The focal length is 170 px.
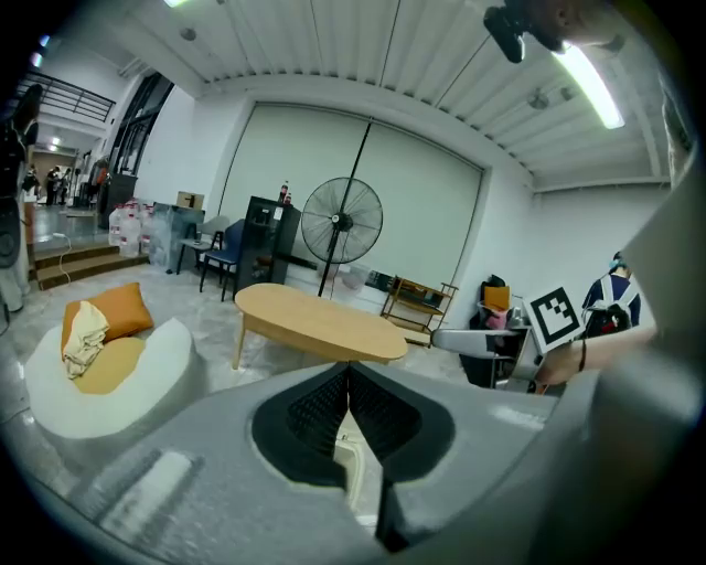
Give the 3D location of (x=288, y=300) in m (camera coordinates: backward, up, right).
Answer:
(-0.974, -0.125, -0.363)

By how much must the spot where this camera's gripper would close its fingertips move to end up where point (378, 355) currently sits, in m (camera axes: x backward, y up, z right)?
(-0.603, -0.292, 0.131)

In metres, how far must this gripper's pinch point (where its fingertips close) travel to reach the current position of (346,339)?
0.702

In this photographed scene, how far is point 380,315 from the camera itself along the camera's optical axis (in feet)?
6.812

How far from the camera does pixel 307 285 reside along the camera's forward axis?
6.507 feet

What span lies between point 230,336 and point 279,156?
2.202 meters

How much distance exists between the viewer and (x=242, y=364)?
2.895ft

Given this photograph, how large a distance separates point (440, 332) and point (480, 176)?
292.9 centimetres

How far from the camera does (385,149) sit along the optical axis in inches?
71.33

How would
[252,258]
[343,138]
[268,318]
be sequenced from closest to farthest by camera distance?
[268,318], [252,258], [343,138]

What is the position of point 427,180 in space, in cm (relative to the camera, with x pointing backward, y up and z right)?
(-188.5, 131.6, 104.0)

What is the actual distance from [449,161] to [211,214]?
3400 mm

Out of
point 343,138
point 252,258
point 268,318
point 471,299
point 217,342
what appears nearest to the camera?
point 268,318

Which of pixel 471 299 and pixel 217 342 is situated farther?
pixel 471 299

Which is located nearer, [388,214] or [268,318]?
[268,318]

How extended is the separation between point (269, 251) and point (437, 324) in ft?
7.296

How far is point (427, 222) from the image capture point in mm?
2001

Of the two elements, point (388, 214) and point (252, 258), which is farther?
point (388, 214)

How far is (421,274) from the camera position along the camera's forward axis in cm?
214.7

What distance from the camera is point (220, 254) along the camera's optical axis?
1476 millimetres

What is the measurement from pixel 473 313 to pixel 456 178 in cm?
194.5

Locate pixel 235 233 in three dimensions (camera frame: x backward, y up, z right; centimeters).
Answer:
(-165.9, 53.5, -129.0)

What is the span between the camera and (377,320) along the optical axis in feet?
3.658

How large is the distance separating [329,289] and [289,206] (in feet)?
3.252

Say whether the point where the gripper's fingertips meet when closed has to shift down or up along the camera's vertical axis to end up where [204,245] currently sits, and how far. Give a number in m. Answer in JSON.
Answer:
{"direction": "up", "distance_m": 0.440}

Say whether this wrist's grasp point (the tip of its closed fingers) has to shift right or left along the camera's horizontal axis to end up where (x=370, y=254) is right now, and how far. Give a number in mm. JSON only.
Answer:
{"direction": "right", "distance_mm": 271}

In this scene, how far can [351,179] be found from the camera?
1313mm
